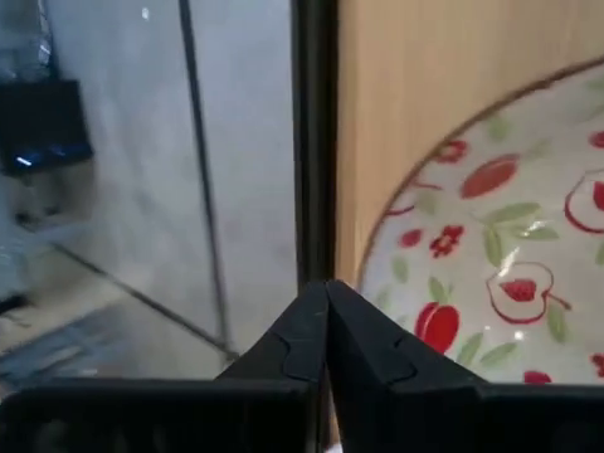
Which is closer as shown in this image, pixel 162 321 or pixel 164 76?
pixel 164 76

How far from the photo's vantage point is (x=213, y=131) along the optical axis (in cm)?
159.4

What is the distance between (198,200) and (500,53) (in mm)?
1710

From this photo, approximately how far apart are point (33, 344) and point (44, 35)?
2.050 metres

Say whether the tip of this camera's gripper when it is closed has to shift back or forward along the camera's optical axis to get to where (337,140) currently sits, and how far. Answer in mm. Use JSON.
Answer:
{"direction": "forward", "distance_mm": 138}

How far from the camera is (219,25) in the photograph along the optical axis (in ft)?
4.671

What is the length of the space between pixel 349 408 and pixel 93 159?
2646 mm

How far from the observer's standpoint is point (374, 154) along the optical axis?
0.210m

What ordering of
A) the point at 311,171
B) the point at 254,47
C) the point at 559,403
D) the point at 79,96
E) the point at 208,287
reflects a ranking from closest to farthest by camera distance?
the point at 559,403 < the point at 311,171 < the point at 254,47 < the point at 208,287 < the point at 79,96

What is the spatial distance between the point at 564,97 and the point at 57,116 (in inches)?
105.55

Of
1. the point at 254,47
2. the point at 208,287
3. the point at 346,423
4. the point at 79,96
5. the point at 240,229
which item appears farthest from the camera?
the point at 79,96

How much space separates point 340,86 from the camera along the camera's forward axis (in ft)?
0.764

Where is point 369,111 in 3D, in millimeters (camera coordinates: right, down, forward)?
(33, -57, 202)

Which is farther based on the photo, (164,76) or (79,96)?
(79,96)

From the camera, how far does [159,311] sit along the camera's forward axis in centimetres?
232.2

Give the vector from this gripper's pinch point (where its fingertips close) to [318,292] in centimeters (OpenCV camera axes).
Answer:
(-0.2, -0.4, -1.3)

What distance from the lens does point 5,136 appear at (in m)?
2.185

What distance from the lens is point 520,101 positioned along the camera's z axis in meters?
0.150

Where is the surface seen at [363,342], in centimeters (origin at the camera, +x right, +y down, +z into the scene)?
(1.0, 2.0, 7.1)

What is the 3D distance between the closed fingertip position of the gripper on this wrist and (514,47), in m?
0.123

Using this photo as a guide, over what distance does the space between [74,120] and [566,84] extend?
268.6 cm

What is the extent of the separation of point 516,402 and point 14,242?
3195 mm

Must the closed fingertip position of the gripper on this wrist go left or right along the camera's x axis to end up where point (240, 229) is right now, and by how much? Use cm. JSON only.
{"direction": "left", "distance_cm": 25.4}

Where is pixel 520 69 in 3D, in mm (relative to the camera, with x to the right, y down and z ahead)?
(82, -59, 156)

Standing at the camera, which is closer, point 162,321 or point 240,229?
point 240,229

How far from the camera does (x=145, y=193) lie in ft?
6.851

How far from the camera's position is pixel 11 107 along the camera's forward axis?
2147mm
